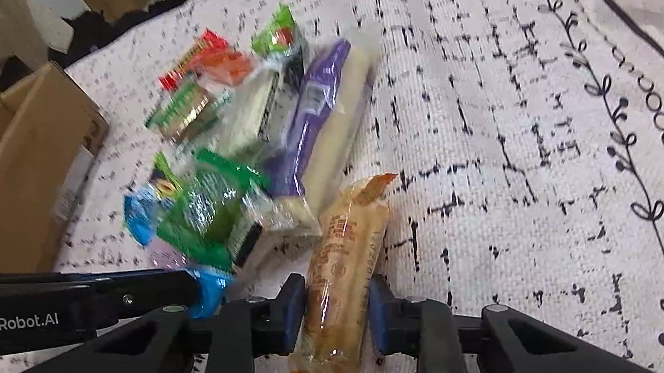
Prompt: If the picture were mirrored top-to-bottom, would the purple-wrapped roll @ column 317, row 122 then sit nearer the bottom edge than the long orange cracker packet @ column 352, row 233?
Response: yes

Prompt: If the photo is rotated 90 degrees clockwise, which ends up farther left: the purple-wrapped roll @ column 317, row 122 or the long orange cracker packet @ column 352, row 233?
Response: the long orange cracker packet

